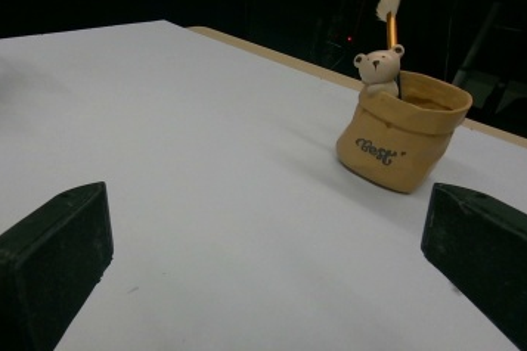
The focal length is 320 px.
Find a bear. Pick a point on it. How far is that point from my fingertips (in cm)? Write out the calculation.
Where the fingertips would meet: pixel (264, 192), depth ≈ 11.2 cm
Bear: pixel (378, 68), depth ≈ 23.0 cm
Forward = object depth − fingertip depth = 23.0 − 11.2 = 11.8 cm
Right of the fingertips ≈ 9.2 cm
Down from the fingertips ≈ -8.2 cm
Distance = √(forward² + right² + down²) = √(11.8² + 9.2² + (-8.2)²) = 17.1 cm
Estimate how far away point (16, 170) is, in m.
0.26
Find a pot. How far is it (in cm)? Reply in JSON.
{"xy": [402, 130], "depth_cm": 23.4}
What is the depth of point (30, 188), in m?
0.24
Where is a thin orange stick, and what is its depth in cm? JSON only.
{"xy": [391, 25], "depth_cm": 27.2}
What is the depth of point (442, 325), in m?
0.18
